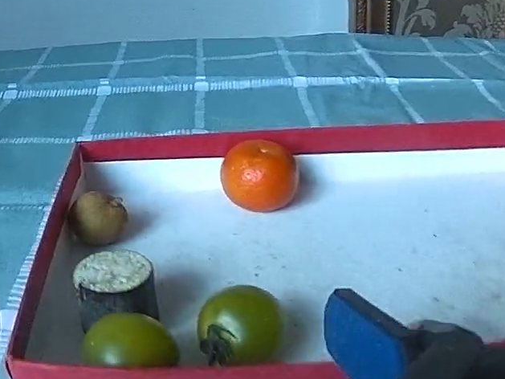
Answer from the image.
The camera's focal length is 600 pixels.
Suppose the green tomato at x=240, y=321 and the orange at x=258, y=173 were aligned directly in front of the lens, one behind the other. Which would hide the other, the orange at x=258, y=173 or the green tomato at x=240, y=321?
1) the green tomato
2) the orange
1
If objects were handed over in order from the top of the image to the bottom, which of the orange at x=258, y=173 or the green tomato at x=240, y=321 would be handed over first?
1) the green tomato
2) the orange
2
